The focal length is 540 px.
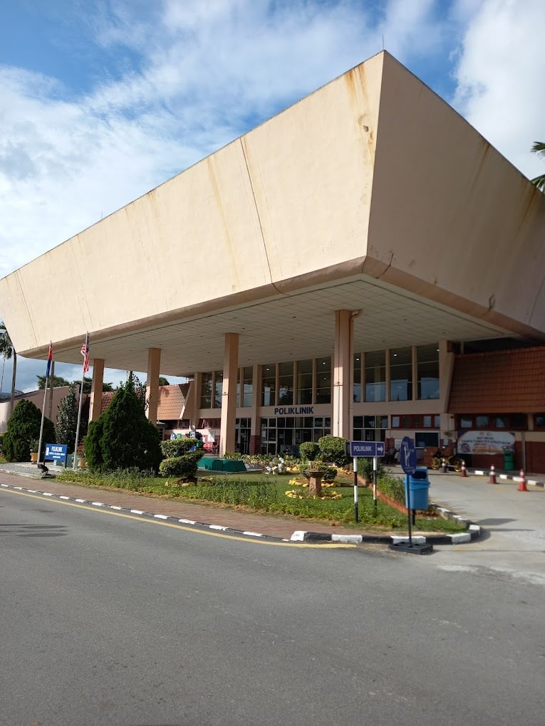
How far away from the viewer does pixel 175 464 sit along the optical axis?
1983cm

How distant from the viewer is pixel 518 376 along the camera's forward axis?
2830 centimetres

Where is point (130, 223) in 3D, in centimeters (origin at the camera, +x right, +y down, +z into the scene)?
(-786, -776, 2978)

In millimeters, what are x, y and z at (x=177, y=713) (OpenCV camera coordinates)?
(-642, 2377, 3639)

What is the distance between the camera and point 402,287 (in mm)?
22062

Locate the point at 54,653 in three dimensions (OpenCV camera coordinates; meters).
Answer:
(-1.85, 2.47, 4.56)

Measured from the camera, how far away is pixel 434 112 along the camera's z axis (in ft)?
63.8

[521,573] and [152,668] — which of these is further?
[521,573]

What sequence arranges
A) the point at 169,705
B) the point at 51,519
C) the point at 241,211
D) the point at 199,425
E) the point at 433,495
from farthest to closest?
the point at 199,425 → the point at 241,211 → the point at 433,495 → the point at 51,519 → the point at 169,705

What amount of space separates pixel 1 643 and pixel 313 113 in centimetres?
1937

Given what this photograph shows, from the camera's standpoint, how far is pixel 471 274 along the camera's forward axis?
80.1ft

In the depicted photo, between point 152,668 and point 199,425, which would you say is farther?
point 199,425

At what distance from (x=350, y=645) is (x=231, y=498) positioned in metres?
10.5

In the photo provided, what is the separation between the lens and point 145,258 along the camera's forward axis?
29891 millimetres

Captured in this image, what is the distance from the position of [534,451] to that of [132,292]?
24051 mm

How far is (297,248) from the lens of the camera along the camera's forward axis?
22000mm

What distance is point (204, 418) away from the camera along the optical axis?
51.2m

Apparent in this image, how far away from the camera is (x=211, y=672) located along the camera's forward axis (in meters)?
4.22

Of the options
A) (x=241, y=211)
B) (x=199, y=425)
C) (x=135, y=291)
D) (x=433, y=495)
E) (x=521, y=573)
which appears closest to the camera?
(x=521, y=573)

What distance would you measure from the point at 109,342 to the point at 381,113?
26.3 m

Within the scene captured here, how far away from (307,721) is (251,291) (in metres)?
21.8

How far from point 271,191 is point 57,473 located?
16191 millimetres

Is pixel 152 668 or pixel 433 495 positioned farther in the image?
pixel 433 495
